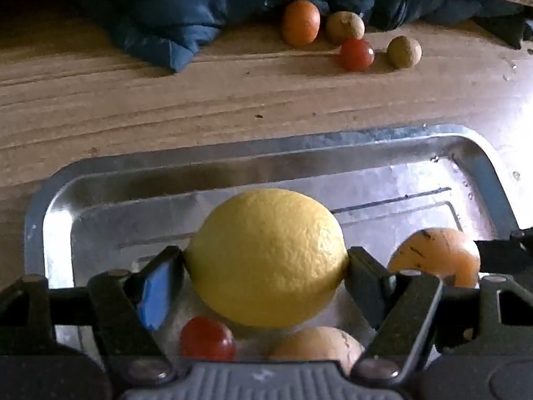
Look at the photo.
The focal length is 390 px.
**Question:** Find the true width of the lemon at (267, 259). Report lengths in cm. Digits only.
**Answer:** 5.2

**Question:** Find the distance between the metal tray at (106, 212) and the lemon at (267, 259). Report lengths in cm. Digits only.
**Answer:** 10.7

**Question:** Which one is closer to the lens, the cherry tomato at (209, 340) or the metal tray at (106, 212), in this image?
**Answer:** cherry tomato

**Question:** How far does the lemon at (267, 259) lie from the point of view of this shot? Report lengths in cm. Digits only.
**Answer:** 12.5

